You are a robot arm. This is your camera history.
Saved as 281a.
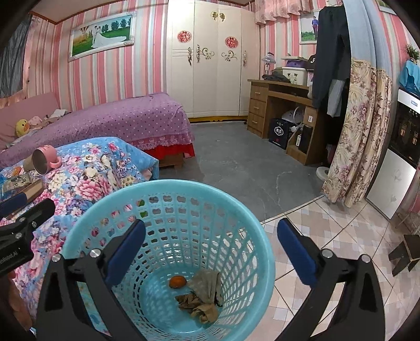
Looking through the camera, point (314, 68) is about 0.88 m away.
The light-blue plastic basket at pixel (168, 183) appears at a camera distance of 0.25 m.
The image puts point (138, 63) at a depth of 2.14 m.
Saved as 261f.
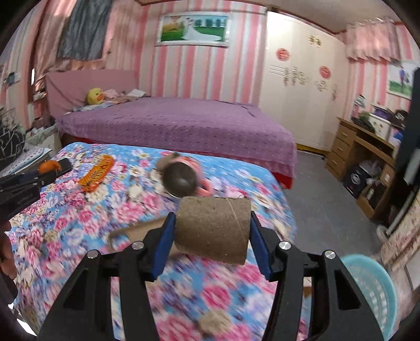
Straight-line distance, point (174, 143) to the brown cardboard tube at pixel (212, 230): 0.95 m.
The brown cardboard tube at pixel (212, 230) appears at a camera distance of 0.10 m.
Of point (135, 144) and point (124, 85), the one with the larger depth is point (124, 85).
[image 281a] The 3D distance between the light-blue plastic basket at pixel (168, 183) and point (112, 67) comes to 3.02 m.
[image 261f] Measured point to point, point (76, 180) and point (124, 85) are 2.66 m apart.
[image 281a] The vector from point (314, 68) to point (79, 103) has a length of 3.47 m.
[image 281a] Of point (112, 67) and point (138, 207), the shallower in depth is point (138, 207).
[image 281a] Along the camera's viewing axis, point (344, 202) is 0.81 m out.
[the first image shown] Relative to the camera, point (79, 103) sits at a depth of 2.04 m.
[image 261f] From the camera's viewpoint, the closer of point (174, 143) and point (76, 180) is point (76, 180).
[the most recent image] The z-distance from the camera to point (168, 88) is 2.61 m.
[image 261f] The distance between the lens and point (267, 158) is 0.98 m.
